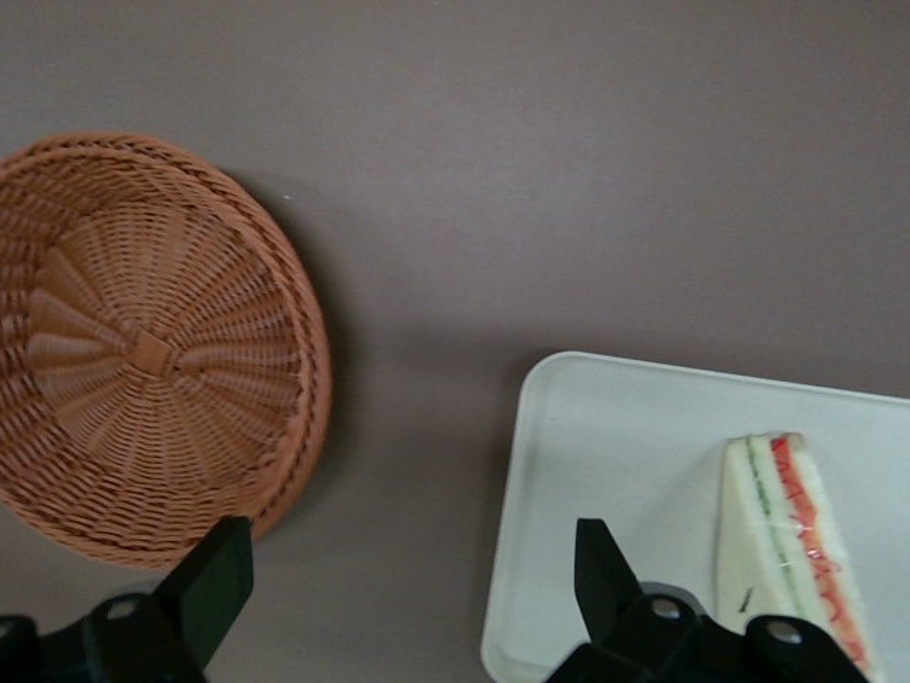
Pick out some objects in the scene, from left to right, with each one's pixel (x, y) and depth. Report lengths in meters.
1. brown wicker basket: [165, 370]; 0.402 m
2. white tray: [632, 446]; 0.382 m

